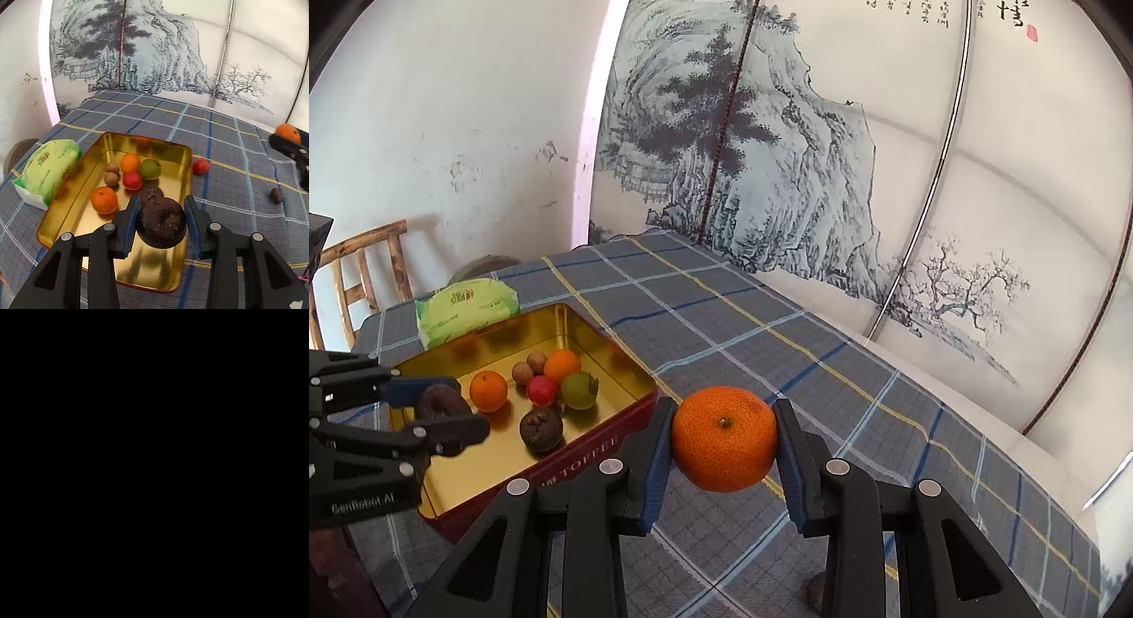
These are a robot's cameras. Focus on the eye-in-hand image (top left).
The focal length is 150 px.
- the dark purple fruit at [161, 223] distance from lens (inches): 3.5
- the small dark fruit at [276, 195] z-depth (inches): 8.6
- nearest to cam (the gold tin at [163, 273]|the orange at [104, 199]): gold tin
